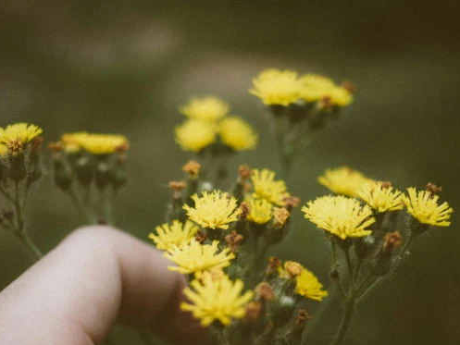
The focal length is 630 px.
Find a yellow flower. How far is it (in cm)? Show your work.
Pixel: (340, 215)
Edge pixels: (302, 207), (374, 222)
Span in the image = sqrt((374 - 302)^2 + (222 - 207)^2) = 74 px
Actual span ≈ 1.5 cm
Distance from the camera = focal length * actual span / span in the image = 630 * 1.5 / 74 = 12.8 cm
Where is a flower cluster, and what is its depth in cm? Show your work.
Pixel: (213, 129)
Edge pixels: (184, 120), (255, 141)
Span in the image = sqrt((255 - 184)^2 + (141 - 120)^2) = 74 px
Actual span ≈ 2.1 cm
Distance from the camera = focal length * actual span / span in the image = 630 * 2.1 / 74 = 17.9 cm
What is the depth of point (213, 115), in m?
0.186
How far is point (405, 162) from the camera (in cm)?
25.6
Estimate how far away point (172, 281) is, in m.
0.164
